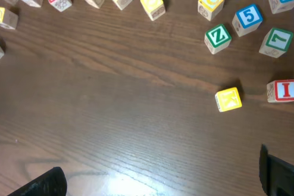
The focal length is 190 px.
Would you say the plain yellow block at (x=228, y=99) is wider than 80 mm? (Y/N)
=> N.
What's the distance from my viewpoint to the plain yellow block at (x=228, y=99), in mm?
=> The plain yellow block at (x=228, y=99) sits about 286 mm away.
